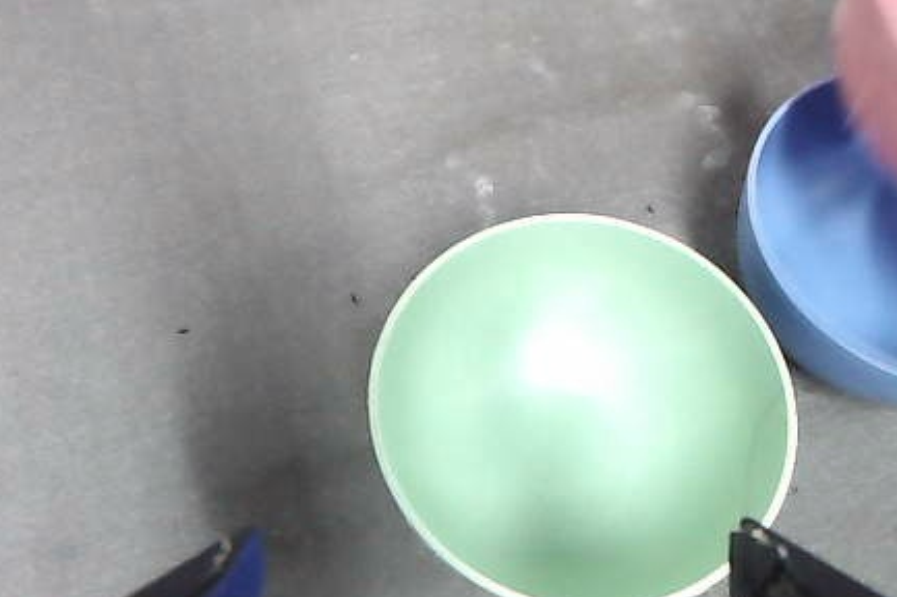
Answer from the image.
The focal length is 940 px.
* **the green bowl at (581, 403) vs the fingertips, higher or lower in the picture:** Higher
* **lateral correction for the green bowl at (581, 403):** Right
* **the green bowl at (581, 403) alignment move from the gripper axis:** Right: 1 in and down: 3 in
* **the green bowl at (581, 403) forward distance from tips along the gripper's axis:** 10 in
